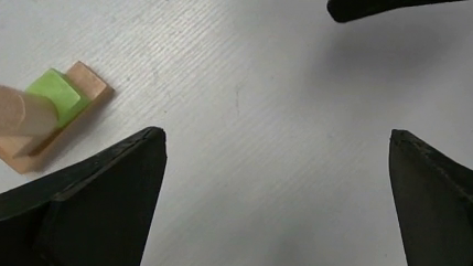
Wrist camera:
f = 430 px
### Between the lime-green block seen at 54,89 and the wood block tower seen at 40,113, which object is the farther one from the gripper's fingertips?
The lime-green block

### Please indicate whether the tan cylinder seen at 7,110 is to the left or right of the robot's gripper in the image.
Left

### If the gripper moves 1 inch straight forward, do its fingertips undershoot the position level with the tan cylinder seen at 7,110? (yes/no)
Yes

